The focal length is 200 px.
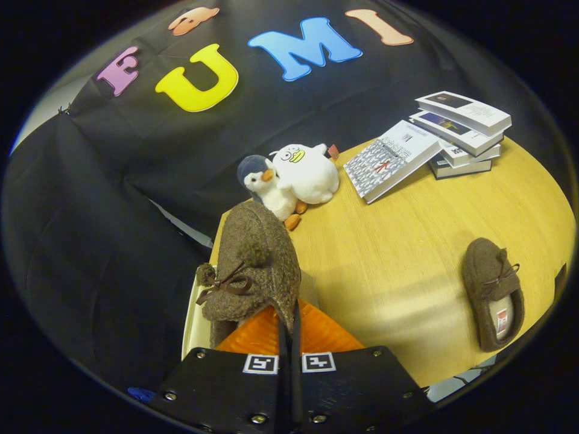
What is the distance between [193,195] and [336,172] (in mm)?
708

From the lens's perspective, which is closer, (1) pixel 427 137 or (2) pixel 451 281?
(2) pixel 451 281

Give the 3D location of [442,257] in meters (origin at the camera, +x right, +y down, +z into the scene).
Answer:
(0.280, 0.081, 0.275)

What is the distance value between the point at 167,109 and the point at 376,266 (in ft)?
3.030

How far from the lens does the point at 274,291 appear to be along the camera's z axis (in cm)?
12.3

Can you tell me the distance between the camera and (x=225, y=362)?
58 mm

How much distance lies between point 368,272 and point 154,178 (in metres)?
0.983

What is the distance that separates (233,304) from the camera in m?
0.125

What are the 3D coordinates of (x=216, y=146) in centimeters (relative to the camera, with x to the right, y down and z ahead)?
(-29.8, -33.6, 72.6)

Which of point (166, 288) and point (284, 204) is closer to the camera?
point (284, 204)

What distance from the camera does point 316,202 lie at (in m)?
0.533

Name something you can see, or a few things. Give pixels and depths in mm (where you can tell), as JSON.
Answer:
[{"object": "black cloth wall", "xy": [96, 199]}, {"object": "round light-wood table", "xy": [410, 265], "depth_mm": 308}]

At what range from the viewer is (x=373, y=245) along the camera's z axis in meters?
0.380

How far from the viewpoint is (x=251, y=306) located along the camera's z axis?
12.1cm

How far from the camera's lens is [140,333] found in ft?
1.635

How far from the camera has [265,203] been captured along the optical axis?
520 mm

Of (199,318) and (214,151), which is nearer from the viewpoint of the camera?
(199,318)

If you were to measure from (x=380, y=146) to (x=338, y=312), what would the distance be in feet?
1.571
